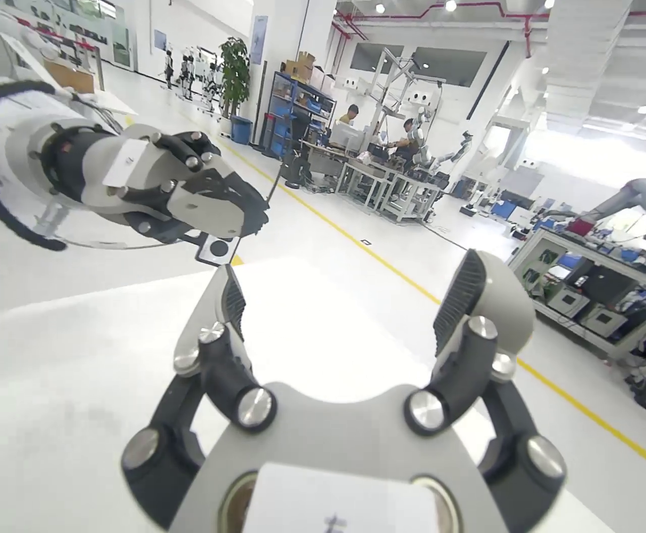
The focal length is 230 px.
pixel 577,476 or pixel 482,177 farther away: pixel 482,177
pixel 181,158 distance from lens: 0.16 m
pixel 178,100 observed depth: 5.11 m
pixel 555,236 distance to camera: 2.43 m
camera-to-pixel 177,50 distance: 5.14 m
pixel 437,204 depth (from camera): 5.83 m
